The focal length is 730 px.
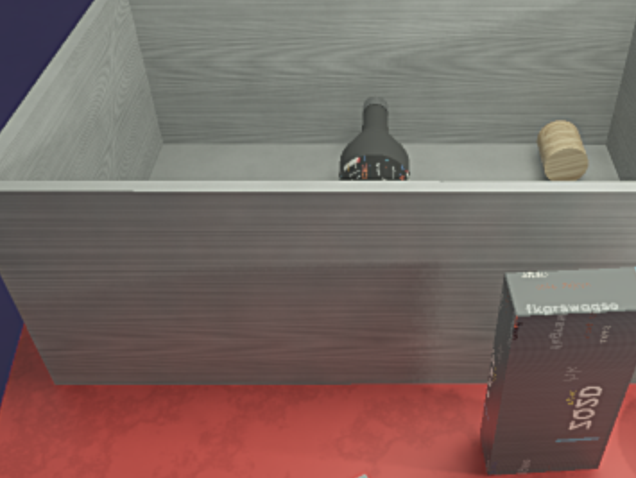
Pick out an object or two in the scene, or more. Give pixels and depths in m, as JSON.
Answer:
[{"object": "cylinder", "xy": [561, 151], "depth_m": 0.833}, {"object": "box", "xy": [561, 367], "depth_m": 0.489}]

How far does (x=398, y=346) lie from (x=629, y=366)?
0.656 ft

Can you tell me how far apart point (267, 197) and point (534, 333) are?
208mm

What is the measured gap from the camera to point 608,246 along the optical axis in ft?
1.75

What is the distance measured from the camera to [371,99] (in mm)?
867

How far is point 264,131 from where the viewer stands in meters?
0.95

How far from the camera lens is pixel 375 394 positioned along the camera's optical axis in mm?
650

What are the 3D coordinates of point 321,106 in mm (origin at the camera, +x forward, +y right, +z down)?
(919, 6, -165)

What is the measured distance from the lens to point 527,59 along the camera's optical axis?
2.802 ft

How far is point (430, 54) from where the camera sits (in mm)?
861

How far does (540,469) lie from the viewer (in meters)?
0.57

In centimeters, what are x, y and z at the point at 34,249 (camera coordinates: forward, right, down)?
(57.5, -21.1, 0.8)

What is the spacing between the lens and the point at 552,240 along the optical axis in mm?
533
